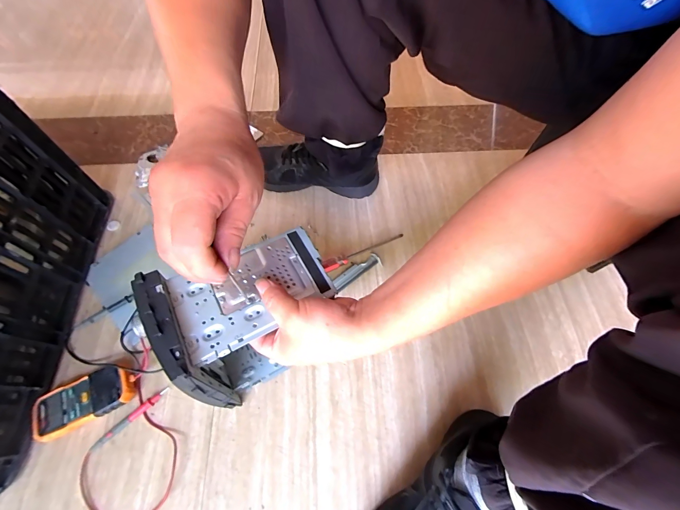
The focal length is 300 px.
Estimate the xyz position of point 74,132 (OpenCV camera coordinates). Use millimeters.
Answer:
(-609, -281, 687)

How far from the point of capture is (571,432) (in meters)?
0.154

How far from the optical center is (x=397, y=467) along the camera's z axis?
399mm

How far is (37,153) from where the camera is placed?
0.448 meters

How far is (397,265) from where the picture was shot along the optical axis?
52.5 centimetres

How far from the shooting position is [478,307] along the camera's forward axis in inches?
9.54

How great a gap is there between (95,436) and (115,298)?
0.641 feet

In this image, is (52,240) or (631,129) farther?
(52,240)

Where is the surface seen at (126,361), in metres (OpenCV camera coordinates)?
(-0.318, 0.158, 0.446)

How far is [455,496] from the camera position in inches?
11.78

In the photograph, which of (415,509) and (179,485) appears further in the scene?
(179,485)

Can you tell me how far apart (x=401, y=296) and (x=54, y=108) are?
0.962 meters

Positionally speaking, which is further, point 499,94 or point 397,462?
point 397,462

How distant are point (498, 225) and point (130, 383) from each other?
1.642 ft

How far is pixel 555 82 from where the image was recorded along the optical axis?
0.299m

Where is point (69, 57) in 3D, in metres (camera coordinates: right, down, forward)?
(-0.732, -0.535, 0.812)

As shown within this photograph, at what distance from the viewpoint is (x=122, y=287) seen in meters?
0.488

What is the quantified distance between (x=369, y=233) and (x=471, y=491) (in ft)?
1.267

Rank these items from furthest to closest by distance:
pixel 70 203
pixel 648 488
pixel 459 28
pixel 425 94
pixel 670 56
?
pixel 425 94 > pixel 70 203 > pixel 459 28 > pixel 670 56 > pixel 648 488

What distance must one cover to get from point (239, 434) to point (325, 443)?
0.120 m

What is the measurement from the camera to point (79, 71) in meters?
0.797

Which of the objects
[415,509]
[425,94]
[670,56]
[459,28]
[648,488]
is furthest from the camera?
[425,94]

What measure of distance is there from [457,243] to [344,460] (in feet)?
1.113
